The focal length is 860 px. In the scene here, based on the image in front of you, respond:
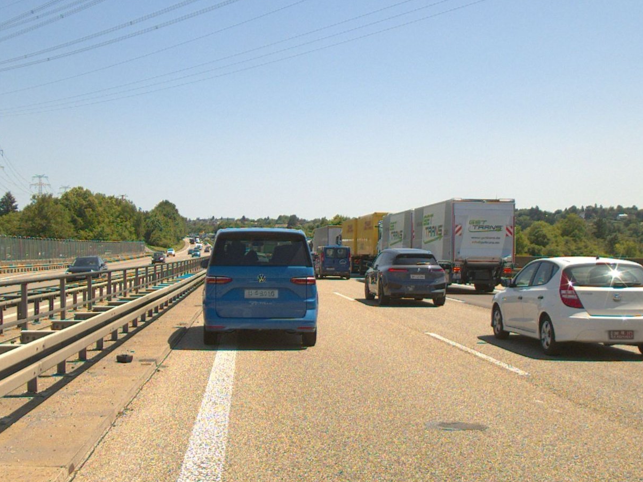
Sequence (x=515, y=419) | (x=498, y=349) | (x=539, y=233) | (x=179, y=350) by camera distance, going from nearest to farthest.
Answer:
(x=515, y=419) → (x=179, y=350) → (x=498, y=349) → (x=539, y=233)

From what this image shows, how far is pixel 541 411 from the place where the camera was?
858 cm

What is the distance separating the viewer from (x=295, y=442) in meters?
7.07

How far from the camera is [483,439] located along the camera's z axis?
283 inches

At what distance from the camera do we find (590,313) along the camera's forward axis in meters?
12.9

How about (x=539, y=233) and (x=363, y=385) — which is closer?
(x=363, y=385)

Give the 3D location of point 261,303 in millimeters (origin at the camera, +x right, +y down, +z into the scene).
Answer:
(-936, 918, 13332)

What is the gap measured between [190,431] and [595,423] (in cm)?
365

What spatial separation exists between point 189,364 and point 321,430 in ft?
14.3

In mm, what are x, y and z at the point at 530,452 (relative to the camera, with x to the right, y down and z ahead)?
(1630, 1578, 6852)

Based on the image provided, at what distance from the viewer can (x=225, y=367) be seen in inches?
444

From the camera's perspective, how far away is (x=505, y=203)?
116ft

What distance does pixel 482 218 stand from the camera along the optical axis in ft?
115

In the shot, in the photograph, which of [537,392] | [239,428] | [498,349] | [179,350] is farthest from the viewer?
[498,349]

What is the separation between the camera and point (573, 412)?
28.0ft

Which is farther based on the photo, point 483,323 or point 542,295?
point 483,323

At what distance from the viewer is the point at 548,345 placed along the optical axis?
1386cm

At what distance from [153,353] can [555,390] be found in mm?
5449

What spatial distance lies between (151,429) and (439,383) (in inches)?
162

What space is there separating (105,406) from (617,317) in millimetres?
8017

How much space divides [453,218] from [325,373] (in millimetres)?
24666

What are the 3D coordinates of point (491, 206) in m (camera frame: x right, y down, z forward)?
(6.82, -1.31, 35.17)

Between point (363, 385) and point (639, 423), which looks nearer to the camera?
point (639, 423)
